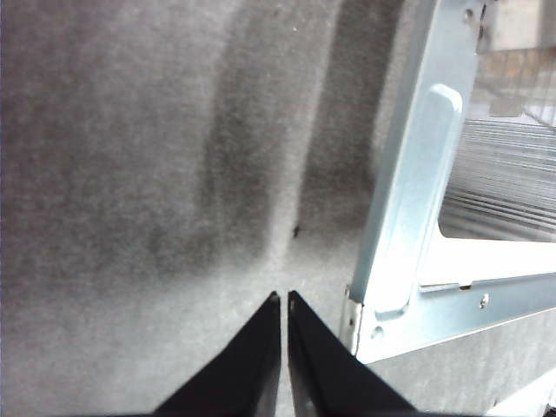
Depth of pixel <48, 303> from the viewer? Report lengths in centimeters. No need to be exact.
10 cm or so.

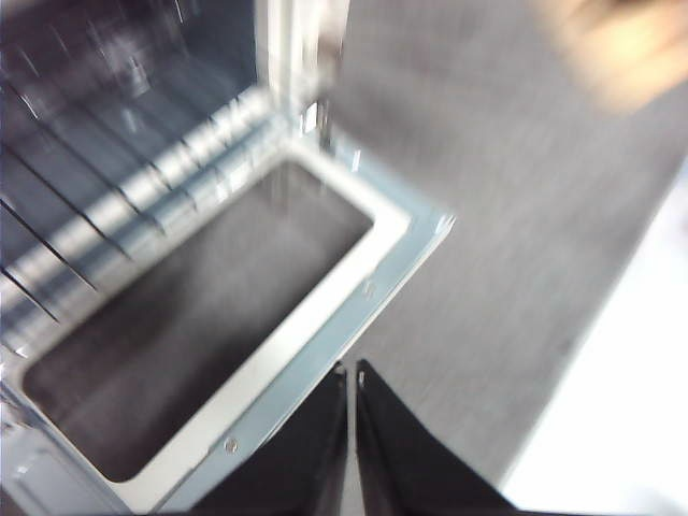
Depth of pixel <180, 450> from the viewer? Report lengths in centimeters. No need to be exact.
26 cm or so.

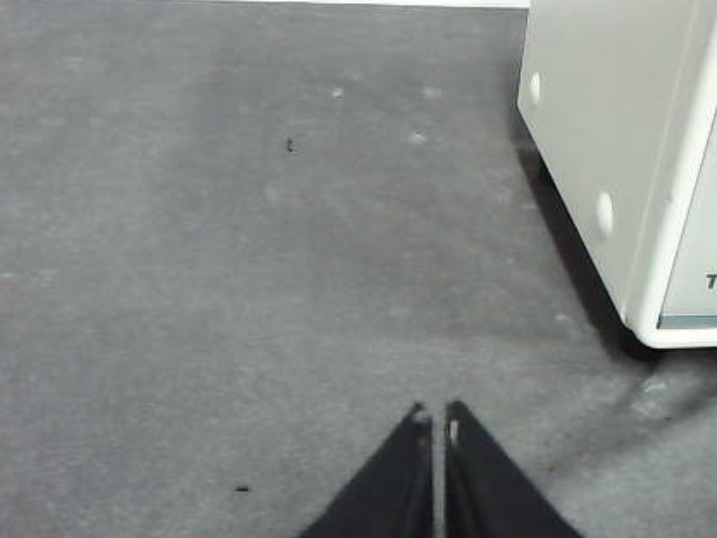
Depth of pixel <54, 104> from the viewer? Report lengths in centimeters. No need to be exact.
50 cm or so.

